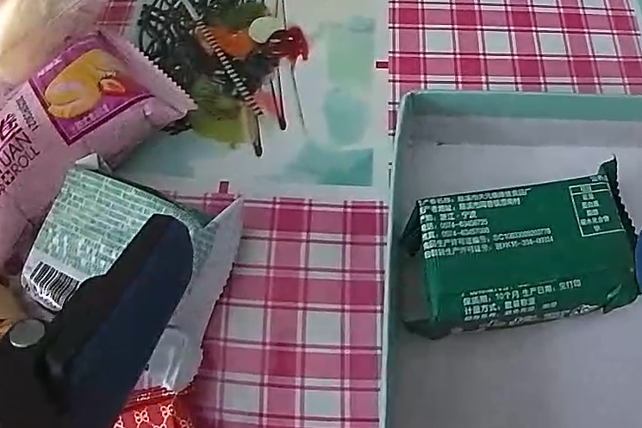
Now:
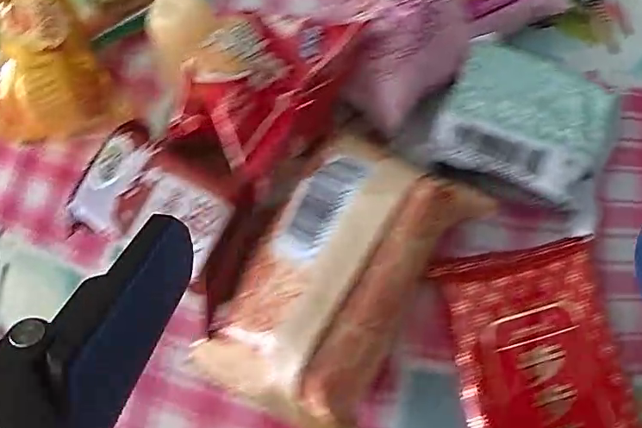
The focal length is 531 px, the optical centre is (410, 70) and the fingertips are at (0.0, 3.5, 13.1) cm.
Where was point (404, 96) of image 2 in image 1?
[3, 230]
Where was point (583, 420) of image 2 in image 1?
out of view
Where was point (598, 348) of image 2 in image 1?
out of view
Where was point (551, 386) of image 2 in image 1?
out of view
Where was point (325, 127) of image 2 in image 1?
out of view
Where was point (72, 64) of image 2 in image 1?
out of view
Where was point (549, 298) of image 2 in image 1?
out of view
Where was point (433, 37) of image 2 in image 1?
[25, 167]
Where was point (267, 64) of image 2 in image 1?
out of view
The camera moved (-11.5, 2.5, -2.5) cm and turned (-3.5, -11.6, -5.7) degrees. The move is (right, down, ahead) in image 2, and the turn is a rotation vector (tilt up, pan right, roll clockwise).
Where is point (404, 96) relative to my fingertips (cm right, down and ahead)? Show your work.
In image 1: (3, 230)
Lens distortion: too large to triangulate
Depth ≈ 19.5 cm
Right of the camera = (x − centre x) × depth / focal length = (404 − 410) × 19.5 / 531 = -0.2 cm
Down from the camera = (y − centre y) × depth / focal length = (96 − 70) × 19.5 / 531 = 1.0 cm
Offset = (right, down, depth) − fingertips = (-0.2, 1.0, 19.5) − (0.0, 3.5, 13.1) = (-0.2, -2.5, 6.4) cm
Would closing now pinch that exact spot? no
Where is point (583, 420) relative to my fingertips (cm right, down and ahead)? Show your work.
In image 1: out of view, so can't triangulate
Depth ≈ 13.8 cm
Right of the camera ≈ 5.6 cm
Down from the camera ≈ 11.3 cm
Offset = (right, down, depth) − fingertips = (5.6, 11.3, 13.8) − (0.0, 3.5, 13.1) = (5.6, 7.8, 0.7) cm
Would closing now pinch that exact spot? no
